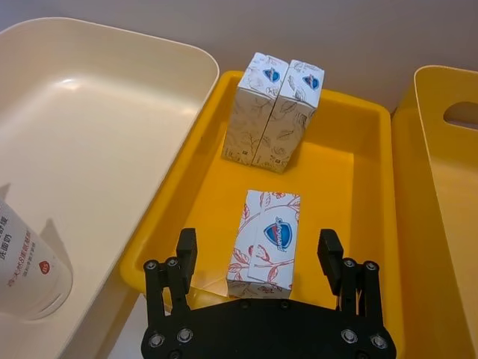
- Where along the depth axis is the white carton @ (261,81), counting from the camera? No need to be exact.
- 26 cm
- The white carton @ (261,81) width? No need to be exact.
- 3 cm
